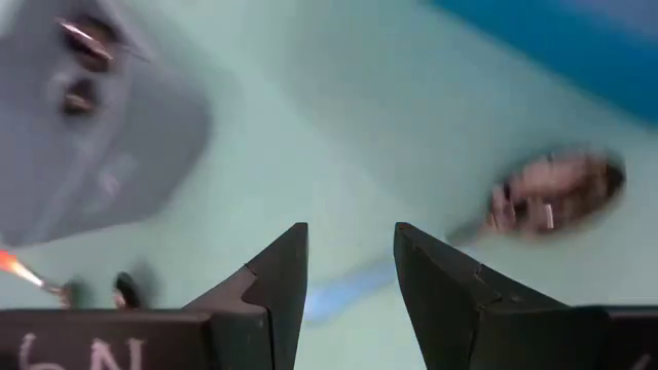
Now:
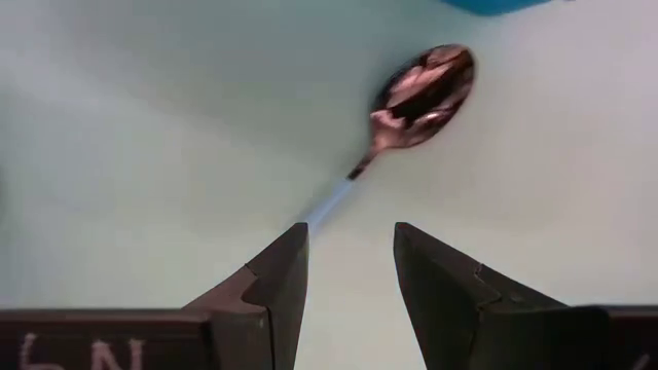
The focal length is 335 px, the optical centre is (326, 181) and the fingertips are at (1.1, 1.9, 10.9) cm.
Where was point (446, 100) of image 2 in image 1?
[568, 203]
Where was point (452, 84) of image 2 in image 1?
[581, 192]
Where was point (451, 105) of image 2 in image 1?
[573, 209]
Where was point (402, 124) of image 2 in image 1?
[515, 213]
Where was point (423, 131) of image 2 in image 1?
[535, 227]
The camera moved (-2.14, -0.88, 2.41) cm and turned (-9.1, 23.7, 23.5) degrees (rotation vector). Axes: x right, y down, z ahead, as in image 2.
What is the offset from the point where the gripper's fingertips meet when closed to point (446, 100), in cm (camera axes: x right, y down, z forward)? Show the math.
Match in image 1: (568, 203)
Lens distortion: small
Corrected for the turn = (568, 203) rotated by (9.1, -23.7, -23.5) degrees = (385, 93)
Disparity in x = 385 - 446 = -61 px
Pixels from centre = 385 - 326 = 59 px
Depth = (focal length * move right - pixels from centre * move ahead) / disparity = (335 * (-2.14) - 59 * 2.41) / (-61) = (-716.9 - 142.19) / (-61) = -859.09 / (-61) = 14.1 cm
Right of the camera = (x - centre x) * depth / focal length = (446 - 326) * 14.1 / 335 = 5.1 cm
Down from the camera = (y - centre y) * depth / focal length = (100 - 181) * 14.1 / 335 = -3.4 cm
From the fingertips = (right, down, depth) - fingertips = (5.1, -3.4, 14.1) - (1.1, 1.9, 10.9) = (4.0, -5.3, 3.2) cm
Would the fingertips close on that exact spot? no
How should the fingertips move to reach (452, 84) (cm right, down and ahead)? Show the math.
Match in image 1: (581, 192)
Lens distortion: small
Corrected for the turn = (581, 192) rotated by (9.1, -23.7, -23.5) degrees = (390, 81)
Disparity in x = 390 - 452 = -62 px
Pixels from centre = 390 - 326 = 64 px
Depth = (focal length * move right - pixels from centre * move ahead) / disparity = (335 * (-2.14) - 64 * 2.41) / (-62) = (-716.9 - 154.24) / (-62) = -871.14 / (-62) = 14.1 cm
Right of the camera = (x - centre x) * depth / focal length = (452 - 326) * 14.1 / 335 = 5.3 cm
Down from the camera = (y - centre y) * depth / focal length = (84 - 181) * 14.1 / 335 = -4.1 cm
From the fingertips = (right, down, depth) - fingertips = (5.3, -4.1, 14.1) - (1.1, 1.9, 10.9) = (4.2, -6.0, 3.2) cm
Would the fingertips close on that exact spot? no
